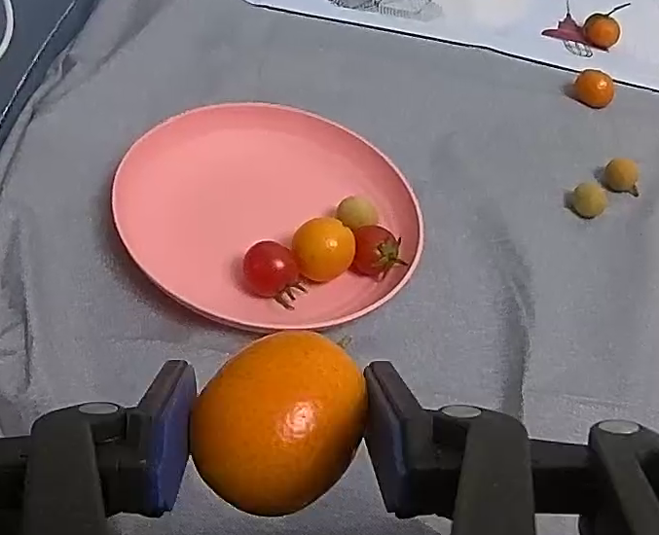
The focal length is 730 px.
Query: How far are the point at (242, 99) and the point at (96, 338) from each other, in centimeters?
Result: About 25.4 centimeters, straight-line.
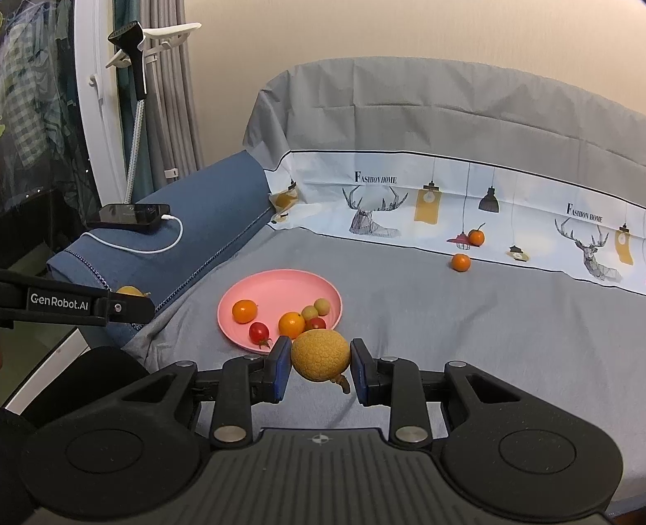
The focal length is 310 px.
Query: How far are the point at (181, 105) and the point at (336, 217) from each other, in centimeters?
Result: About 78.7 centimeters, straight-line.
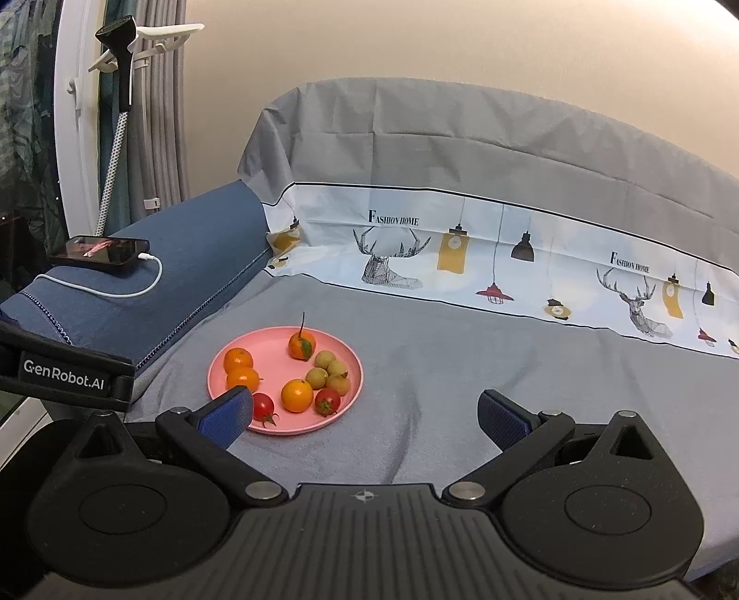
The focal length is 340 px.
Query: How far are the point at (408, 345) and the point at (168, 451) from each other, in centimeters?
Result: About 47.1 centimeters, straight-line.
